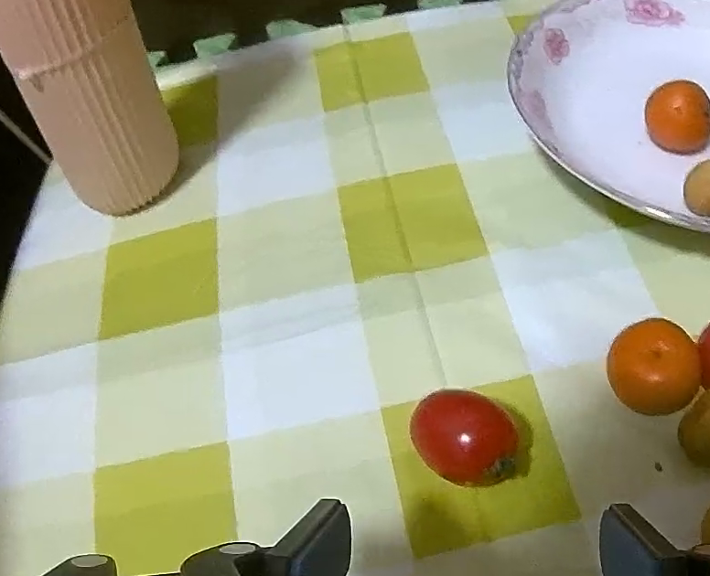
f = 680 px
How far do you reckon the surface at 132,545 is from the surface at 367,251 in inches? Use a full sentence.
As the crow flies, the surface at 132,545 to the surface at 367,251 is 5.7 inches.

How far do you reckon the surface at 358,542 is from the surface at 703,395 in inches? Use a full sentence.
As the crow flies, the surface at 358,542 to the surface at 703,395 is 4.8 inches.

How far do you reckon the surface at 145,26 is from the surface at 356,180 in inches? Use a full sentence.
As the crow flies, the surface at 145,26 to the surface at 356,180 is 7.6 inches.

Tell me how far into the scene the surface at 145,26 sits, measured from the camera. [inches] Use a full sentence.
Along the camera's viewing axis, the surface at 145,26 is 15.2 inches out.

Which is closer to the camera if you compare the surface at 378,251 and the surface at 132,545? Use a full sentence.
Weighing the surface at 378,251 against the surface at 132,545 for camera distance, the nearer is the surface at 132,545.

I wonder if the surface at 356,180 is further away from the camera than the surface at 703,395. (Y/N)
Y.

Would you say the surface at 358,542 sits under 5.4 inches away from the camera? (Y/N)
N.

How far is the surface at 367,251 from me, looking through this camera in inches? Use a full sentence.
The camera is separated from the surface at 367,251 by 10.9 inches.

